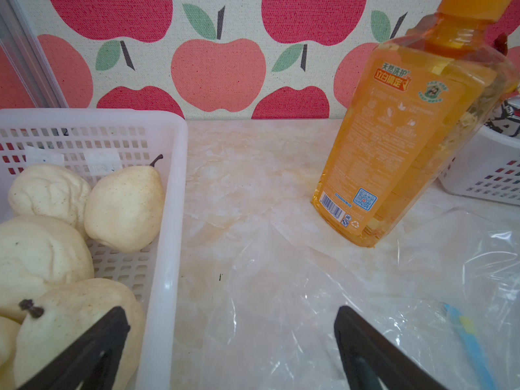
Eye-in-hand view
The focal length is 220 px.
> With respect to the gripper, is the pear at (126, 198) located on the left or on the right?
That's left.
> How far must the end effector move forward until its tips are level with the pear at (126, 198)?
11.2 cm from the fingertips.
